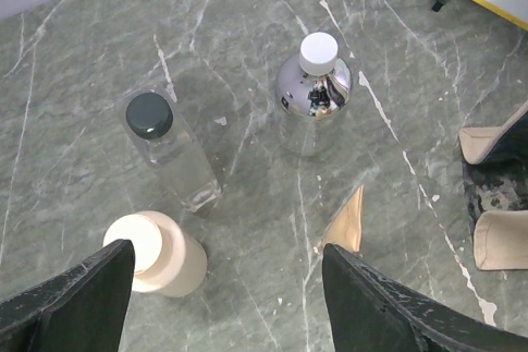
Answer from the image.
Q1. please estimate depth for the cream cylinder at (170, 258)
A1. Looks like 35.3 centimeters.

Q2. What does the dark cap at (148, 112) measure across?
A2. That'd be about 3.6 centimeters.

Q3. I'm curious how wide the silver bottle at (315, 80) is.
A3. Somewhere near 6.7 centimeters.

